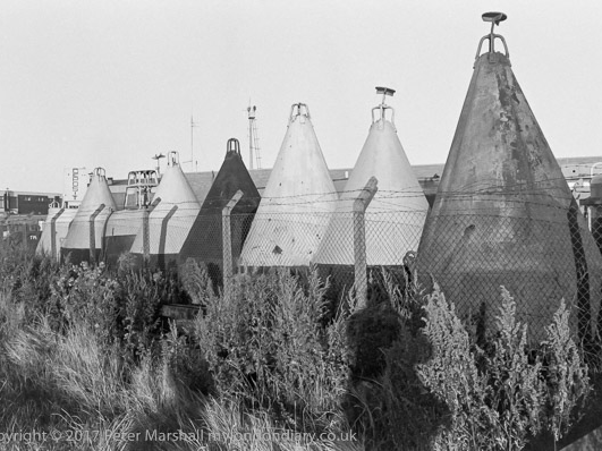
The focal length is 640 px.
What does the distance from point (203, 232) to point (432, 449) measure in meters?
5.90

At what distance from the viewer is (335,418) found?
12.9ft

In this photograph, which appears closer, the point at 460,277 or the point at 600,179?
the point at 460,277

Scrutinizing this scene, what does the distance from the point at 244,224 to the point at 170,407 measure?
4.46 m

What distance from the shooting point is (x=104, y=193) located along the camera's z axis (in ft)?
47.4

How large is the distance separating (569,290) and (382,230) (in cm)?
245

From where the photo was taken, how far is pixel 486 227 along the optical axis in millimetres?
4831

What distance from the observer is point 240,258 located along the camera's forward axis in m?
7.55

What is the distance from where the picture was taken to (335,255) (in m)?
6.85

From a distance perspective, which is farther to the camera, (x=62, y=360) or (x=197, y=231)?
(x=197, y=231)

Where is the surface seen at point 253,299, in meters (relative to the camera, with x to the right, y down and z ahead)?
(-0.35, 0.54, 4.67)

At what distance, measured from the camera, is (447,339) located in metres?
3.44

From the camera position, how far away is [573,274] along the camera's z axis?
4695mm

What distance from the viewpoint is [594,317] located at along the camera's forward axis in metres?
4.65

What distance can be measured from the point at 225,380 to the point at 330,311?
1.29 meters

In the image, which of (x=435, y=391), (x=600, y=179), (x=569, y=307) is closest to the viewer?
(x=435, y=391)

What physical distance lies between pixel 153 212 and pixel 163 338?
5945 mm

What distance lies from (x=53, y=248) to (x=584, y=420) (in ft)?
35.0

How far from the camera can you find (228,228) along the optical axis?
635 cm

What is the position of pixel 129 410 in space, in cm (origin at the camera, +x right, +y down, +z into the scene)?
(-116, 126, 439)

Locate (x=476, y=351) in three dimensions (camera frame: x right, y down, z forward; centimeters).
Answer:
(99, 72, 364)

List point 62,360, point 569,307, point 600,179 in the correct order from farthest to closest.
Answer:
point 600,179
point 62,360
point 569,307

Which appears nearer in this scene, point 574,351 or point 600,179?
point 574,351
